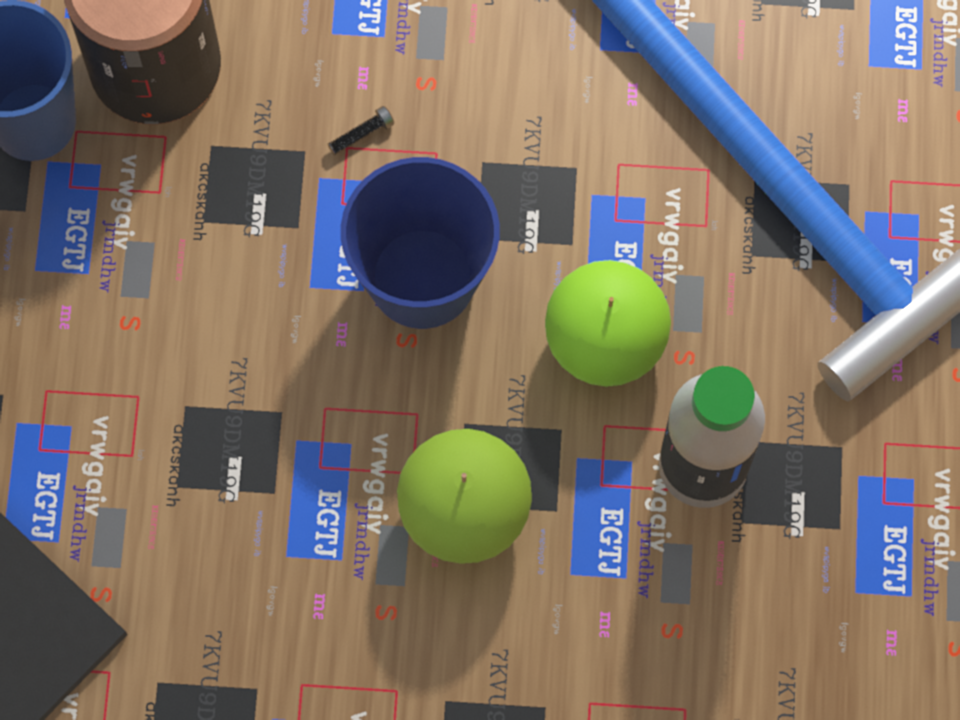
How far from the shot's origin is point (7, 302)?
152.0cm

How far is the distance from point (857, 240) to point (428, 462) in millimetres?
267

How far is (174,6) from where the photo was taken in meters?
1.452

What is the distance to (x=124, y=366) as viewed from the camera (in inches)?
59.42

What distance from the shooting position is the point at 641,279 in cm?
146.8

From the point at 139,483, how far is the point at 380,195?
20.0 centimetres

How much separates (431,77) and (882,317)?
285 millimetres

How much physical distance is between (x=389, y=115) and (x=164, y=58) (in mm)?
139

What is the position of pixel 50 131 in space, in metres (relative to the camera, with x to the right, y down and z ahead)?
(-0.231, -0.123, 1.504)

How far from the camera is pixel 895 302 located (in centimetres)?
149.5

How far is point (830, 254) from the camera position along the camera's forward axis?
4.950 ft

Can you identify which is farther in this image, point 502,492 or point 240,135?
point 240,135

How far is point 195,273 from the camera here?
1.525 meters

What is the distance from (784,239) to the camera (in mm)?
1531

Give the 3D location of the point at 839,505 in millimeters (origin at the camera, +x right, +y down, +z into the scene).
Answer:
(191, 77, 1487)
